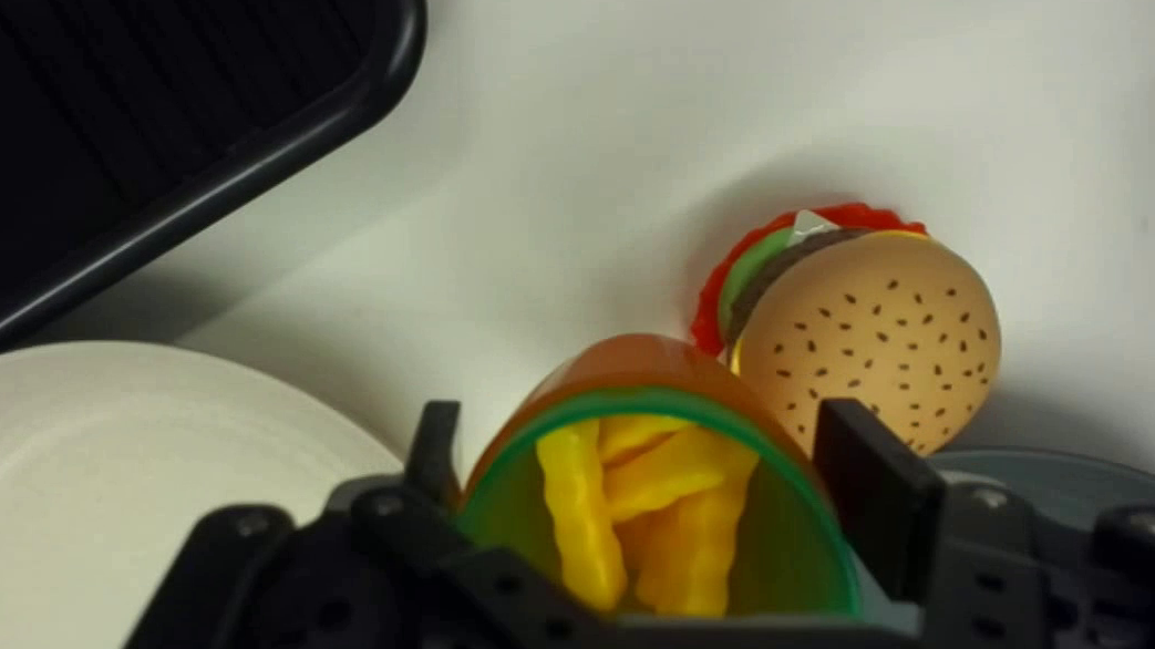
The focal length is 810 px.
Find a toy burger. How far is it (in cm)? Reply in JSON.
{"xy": [874, 342], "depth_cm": 20.7}
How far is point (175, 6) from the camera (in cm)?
25.0
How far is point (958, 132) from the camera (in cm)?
24.7
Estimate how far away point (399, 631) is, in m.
0.11
